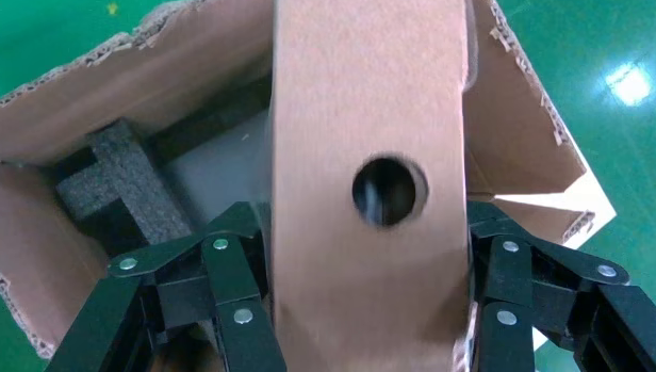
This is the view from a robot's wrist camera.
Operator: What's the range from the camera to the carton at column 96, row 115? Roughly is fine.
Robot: 41cm.
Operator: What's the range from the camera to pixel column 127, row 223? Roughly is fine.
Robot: 50cm.
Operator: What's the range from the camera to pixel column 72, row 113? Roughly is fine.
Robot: 38cm.
